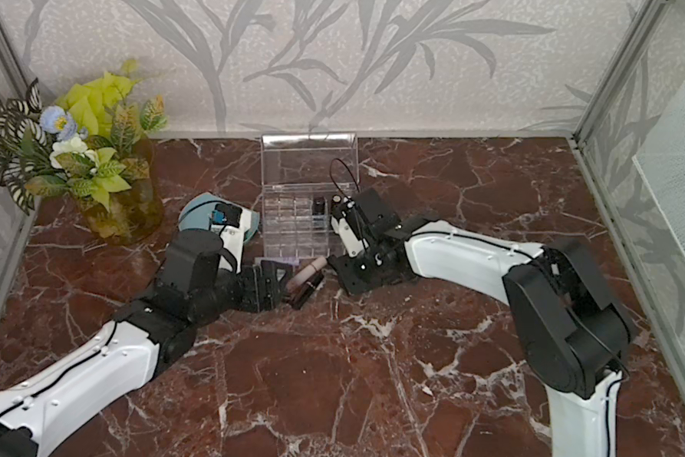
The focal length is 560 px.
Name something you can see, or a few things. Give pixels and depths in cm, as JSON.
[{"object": "artificial flowers in yellow vase", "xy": [89, 144], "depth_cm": 90.3}]
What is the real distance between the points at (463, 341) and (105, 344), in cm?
60.6
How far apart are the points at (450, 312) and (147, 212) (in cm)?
57.6
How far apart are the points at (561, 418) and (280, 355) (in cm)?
44.4
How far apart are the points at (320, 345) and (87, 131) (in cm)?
51.8
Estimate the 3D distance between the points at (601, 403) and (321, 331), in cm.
46.1
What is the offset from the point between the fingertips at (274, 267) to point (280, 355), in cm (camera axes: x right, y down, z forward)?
0.8, 15.2, 6.2
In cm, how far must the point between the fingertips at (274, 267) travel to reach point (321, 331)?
16.7
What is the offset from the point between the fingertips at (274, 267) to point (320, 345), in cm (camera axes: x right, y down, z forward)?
7.4, 13.9, 7.5
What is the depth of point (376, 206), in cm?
81.4
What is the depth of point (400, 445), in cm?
83.2
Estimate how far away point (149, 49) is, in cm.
110.6
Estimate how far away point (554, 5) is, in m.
1.044
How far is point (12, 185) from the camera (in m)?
0.836
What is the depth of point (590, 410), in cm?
56.3
